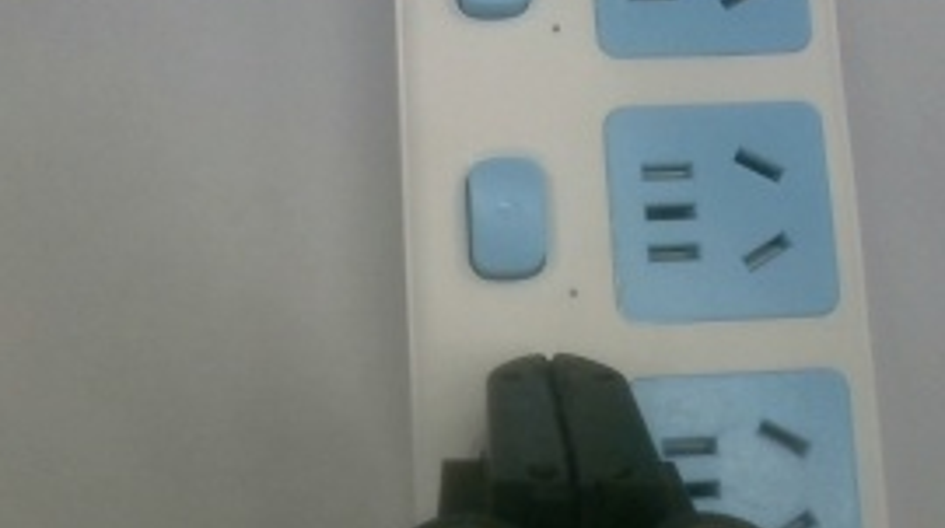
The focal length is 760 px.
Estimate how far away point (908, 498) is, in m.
0.141
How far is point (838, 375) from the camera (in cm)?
11.4
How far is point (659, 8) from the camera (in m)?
0.119
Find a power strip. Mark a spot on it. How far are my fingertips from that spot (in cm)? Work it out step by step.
Where the fingertips would meet: at (541, 425), depth ≈ 11.2 cm
Power strip: at (635, 218), depth ≈ 11.6 cm
Ahead = object depth − fingertip depth = 11.6 − 11.2 = 0.4 cm
Right of the fingertips ≈ 1.5 cm
Down from the fingertips ≈ -3.1 cm
Straight-line distance = √(ahead² + right² + down²) = √(0.4² + 1.5² + (-3.1)²) = 3.5 cm
